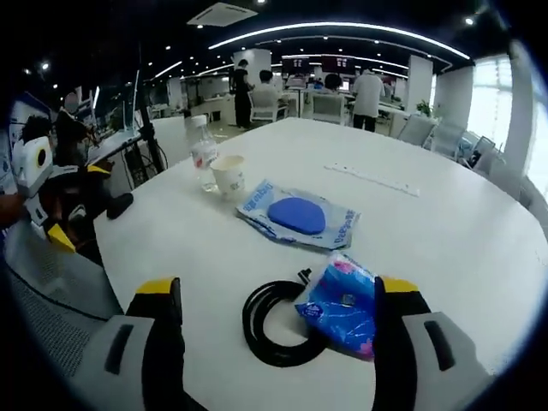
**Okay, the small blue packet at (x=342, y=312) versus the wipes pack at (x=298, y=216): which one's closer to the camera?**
The small blue packet.

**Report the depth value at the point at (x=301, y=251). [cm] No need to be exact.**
Roughly 28 centimetres.

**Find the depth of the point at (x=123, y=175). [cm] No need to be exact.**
Roughly 120 centimetres.

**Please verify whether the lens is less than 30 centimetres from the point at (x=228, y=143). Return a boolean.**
False

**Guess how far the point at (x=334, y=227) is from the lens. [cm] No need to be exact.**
Roughly 30 centimetres.

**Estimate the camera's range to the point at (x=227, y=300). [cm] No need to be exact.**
Roughly 21 centimetres.

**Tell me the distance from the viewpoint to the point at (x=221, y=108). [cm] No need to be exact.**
Roughly 426 centimetres.

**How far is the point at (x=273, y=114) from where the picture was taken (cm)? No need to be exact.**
Roughly 276 centimetres.

